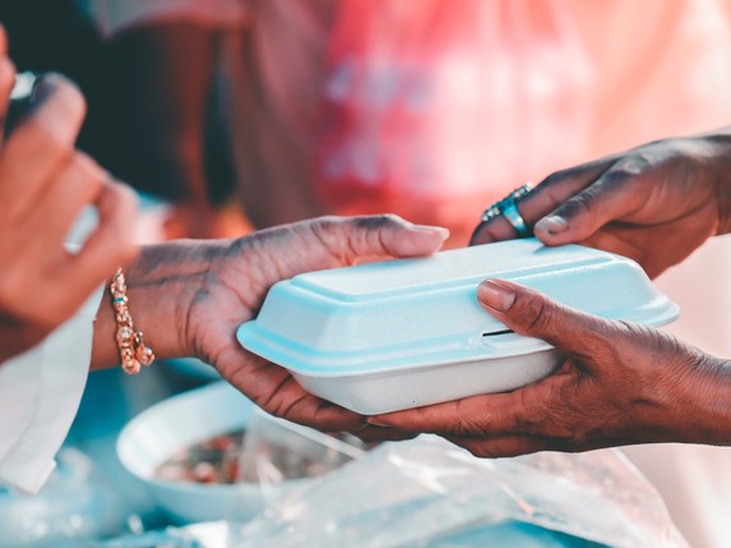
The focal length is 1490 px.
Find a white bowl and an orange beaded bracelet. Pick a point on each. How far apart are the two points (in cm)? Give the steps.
White bowl: at (185, 433), depth ≈ 79.2 cm
Orange beaded bracelet: at (126, 328), depth ≈ 69.8 cm
Difference in the image plane ≈ 5.9 cm
Depth difference = 79.2 - 69.8 = 9.4 cm
Straight-line distance = √(difference in the image plane² + depth difference²) = √(5.9² + 9.4²) = 11.1 cm
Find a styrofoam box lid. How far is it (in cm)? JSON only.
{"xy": [436, 308], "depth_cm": 62.5}
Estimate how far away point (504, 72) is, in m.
0.99
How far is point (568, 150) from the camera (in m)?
1.01
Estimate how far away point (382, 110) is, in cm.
99.2
